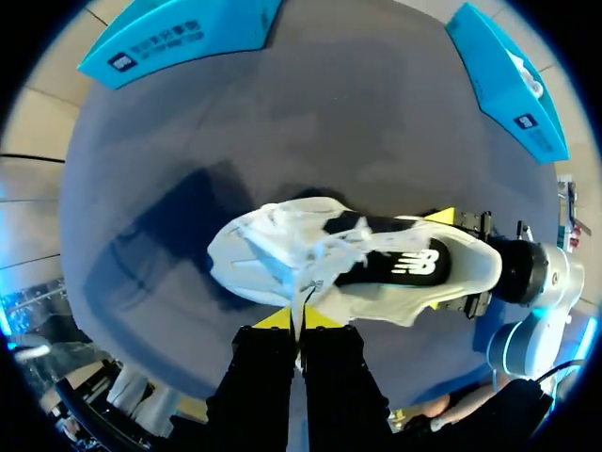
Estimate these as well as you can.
[request] How far does the spot at (212, 347) lie from the point of view of this shot in metres?
[reply] 0.241
[request] Does the spot at (231, 257) appear closer to the camera than the spot at (158, 290) in this picture? Yes or no?
[reply] yes
[request] quick check: the spot at (366, 290) or the spot at (152, 247) closer to cam?
[reply] spot at (366, 290)
